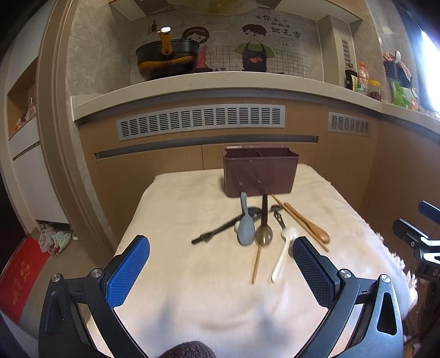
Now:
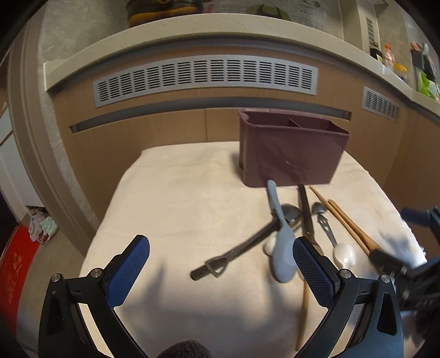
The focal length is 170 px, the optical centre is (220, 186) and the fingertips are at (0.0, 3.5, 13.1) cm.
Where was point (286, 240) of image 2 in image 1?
[246, 221]
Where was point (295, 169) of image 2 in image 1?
[264, 185]
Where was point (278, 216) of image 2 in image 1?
[244, 212]
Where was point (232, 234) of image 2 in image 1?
[216, 222]
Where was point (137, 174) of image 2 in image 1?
[154, 192]
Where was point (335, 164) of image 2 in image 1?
[292, 179]
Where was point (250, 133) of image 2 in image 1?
[226, 164]
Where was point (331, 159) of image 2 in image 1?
[288, 176]
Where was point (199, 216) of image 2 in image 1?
[197, 214]
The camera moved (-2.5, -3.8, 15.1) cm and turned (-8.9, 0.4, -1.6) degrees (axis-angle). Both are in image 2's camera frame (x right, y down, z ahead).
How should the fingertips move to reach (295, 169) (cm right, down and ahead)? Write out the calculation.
Match in image 1: (264, 185)
Lens distortion: too large to triangulate
Estimated depth: about 24.9 cm
Right of the camera: about 11.9 cm
Down from the camera: about -2.7 cm
Offset = (right, down, depth) - fingertips = (11.9, -2.7, 24.9) - (0.0, 3.5, 13.1) = (11.9, -6.2, 11.8) cm
Between the fingers? no
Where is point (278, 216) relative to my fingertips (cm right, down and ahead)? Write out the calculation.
Match in image 1: (244, 212)
Lens distortion: small
Without the rotation = (244, 212) rotated by (8.9, -0.4, 1.6) degrees = (242, 186)
Parallax in x = 242 - 278 = -36 px
Pixels from centre = 242 - 220 = 22 px
Depth = (focal length * move right - pixels from centre * move ahead) / parallax = (170 * (-2.5) - 22 * 15.1) / (-36) = (-425 - 332.2) / (-36) = -757.2 / (-36) = 21.0 cm
Right of the camera: about 7.6 cm
Down from the camera: about 4.0 cm
Offset = (right, down, depth) - fingertips = (7.6, 4.0, 21.0) - (0.0, 3.5, 13.1) = (7.6, 0.5, 7.9) cm
Between the fingers? no
